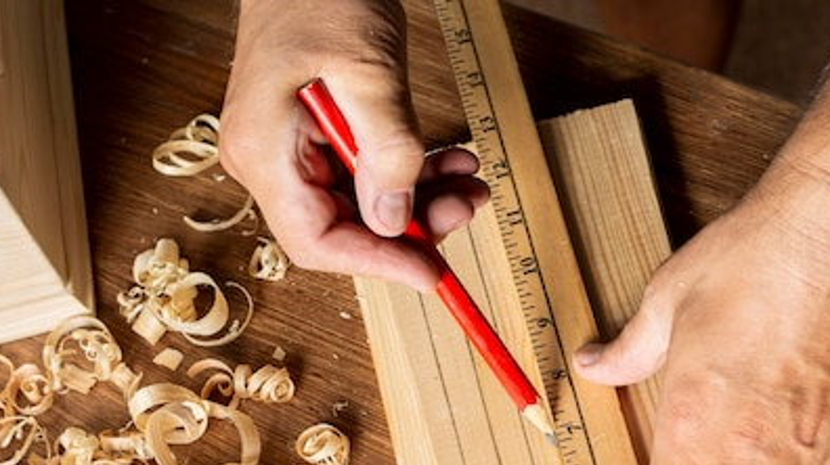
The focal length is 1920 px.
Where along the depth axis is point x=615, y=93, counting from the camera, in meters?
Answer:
about 0.819m
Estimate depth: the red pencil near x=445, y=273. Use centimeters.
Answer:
about 73.6cm
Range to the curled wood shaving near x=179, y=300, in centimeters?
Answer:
about 79.4cm
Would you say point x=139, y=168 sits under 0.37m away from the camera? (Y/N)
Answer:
N
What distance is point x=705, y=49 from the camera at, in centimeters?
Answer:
about 102.2cm
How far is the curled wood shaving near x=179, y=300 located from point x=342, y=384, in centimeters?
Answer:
about 7.6cm
